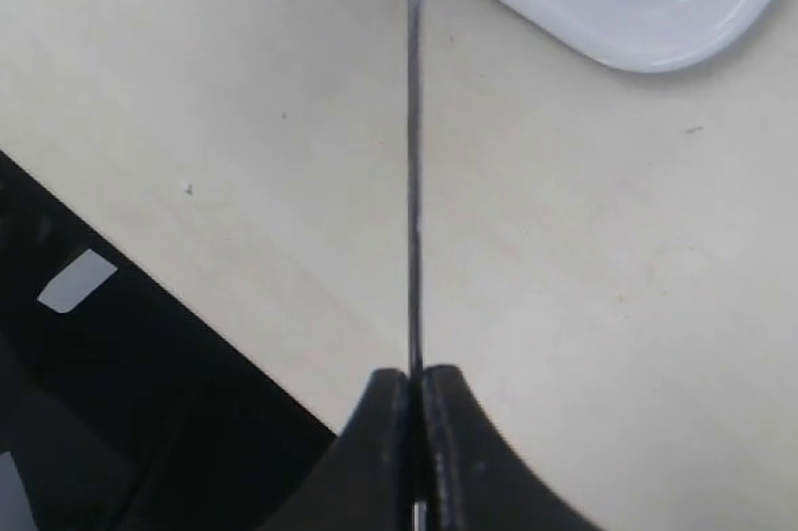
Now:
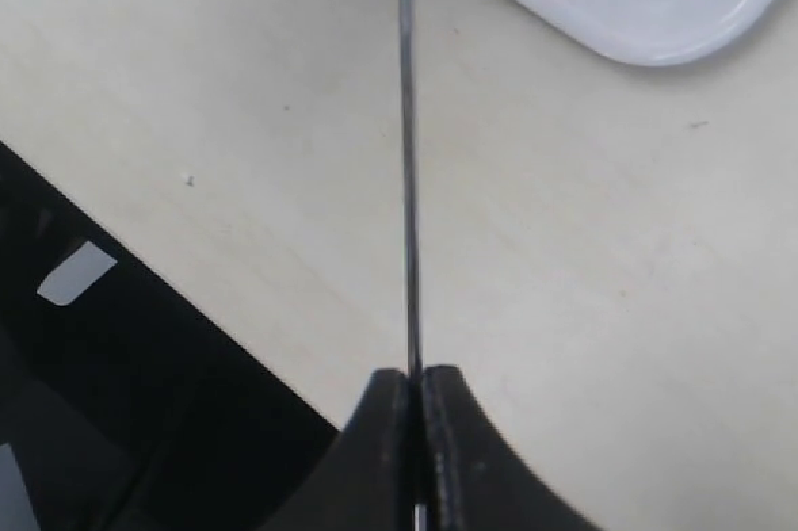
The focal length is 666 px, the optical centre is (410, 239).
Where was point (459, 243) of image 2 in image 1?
[458, 248]
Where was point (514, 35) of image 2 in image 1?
[511, 43]
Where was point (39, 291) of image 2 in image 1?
[40, 299]
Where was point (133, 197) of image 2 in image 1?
[133, 204]
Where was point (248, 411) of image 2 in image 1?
[248, 417]
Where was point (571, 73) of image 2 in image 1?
[567, 80]
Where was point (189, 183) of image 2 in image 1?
[188, 191]
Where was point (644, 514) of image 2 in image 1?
[644, 517]
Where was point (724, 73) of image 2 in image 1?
[719, 79]
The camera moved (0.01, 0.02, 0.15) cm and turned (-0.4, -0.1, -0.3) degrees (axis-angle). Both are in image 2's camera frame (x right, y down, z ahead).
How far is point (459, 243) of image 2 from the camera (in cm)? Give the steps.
Same point in image 1: (458, 248)
Lens distortion: small
Without the rotation = (458, 248) rotated by (0.4, 0.1, 0.3) degrees = (459, 244)
Parallax in y = 244 − 243 = 1 px, too small to triangulate
Depth by eye ≈ 21.9 cm
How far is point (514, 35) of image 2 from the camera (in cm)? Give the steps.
Same point in image 1: (511, 43)
Lens distortion: small
Without the rotation = (511, 43) rotated by (0.4, 0.1, 0.3) degrees = (513, 38)
Parallax in y = 38 − 35 = 3 px, too small to triangulate
Depth by eye ≈ 20.0 cm
